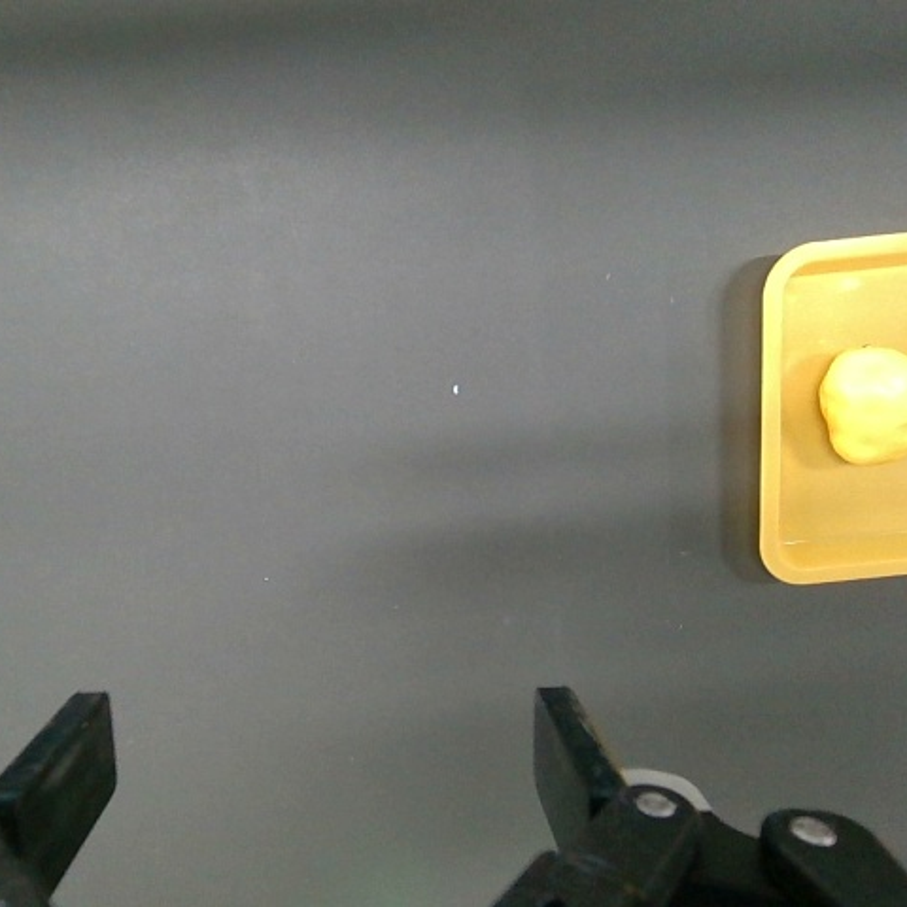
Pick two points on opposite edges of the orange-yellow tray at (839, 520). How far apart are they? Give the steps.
Physical size ≈ 26.4 cm
Edge pixels: (865, 239), (865, 577)
Size in the image = 577 − 239 = 338 px
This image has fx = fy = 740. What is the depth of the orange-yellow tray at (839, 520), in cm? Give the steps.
Distance = focal length × physical size / size in the image = 740 × 26.4 / 338 = 57.8 cm
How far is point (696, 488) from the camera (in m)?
0.587
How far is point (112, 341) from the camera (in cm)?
56.5
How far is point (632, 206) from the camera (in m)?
0.544
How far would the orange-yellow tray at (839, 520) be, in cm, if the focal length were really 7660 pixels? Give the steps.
Distance = focal length × physical size / size in the image = 7660 × 26.4 / 338 = 598.3 cm
